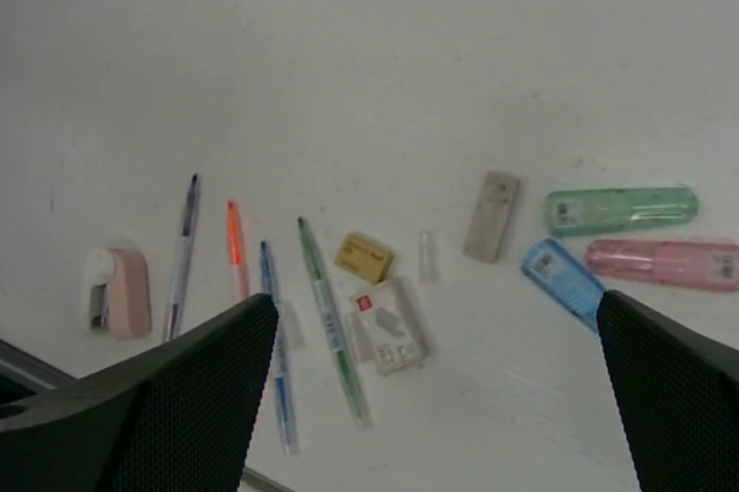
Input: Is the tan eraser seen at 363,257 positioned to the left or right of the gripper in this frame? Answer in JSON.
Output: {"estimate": "left"}
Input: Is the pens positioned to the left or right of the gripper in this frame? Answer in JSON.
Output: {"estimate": "left"}
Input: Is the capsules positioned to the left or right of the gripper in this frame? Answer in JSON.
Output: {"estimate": "right"}
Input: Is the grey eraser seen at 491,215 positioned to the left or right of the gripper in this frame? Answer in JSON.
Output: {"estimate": "right"}
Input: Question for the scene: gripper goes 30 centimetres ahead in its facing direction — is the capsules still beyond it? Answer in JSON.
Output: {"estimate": false}
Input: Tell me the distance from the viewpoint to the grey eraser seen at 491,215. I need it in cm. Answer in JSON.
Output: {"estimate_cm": 34.5}
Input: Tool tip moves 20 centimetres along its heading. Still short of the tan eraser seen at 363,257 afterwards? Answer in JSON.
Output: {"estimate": false}
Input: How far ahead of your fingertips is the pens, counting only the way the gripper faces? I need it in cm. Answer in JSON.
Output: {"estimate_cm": 15.5}
